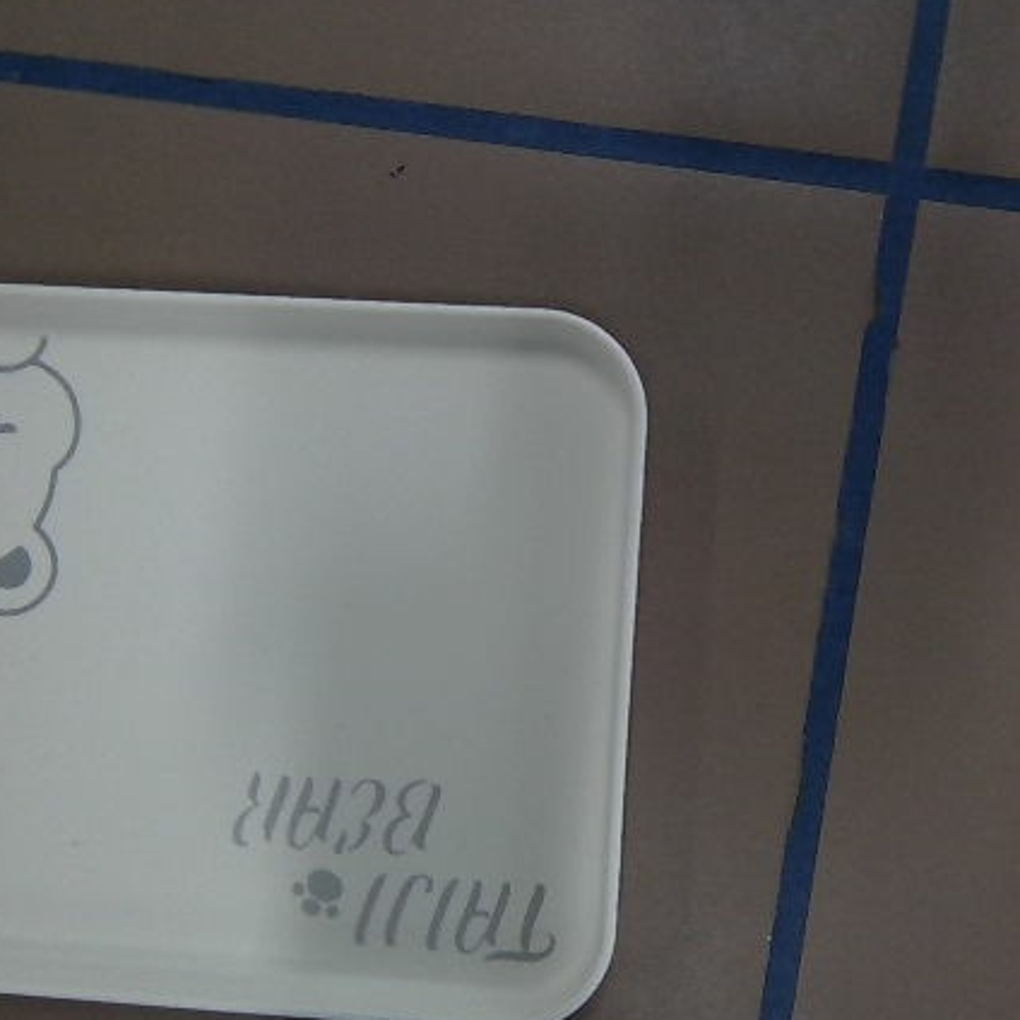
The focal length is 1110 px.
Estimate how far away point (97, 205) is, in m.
0.36
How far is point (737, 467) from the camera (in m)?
0.35
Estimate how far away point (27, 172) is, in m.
0.36
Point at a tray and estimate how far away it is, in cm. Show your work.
Pixel: (251, 583)
Edges: (227, 1009), (260, 300)
Apparent span = √((260 − 227)² + (1009 − 300)²) = 710 px
Actual span ≈ 22.3 cm
Distance = focal length × actual span / apparent span = 1110 × 22.3 / 710 = 34.9 cm
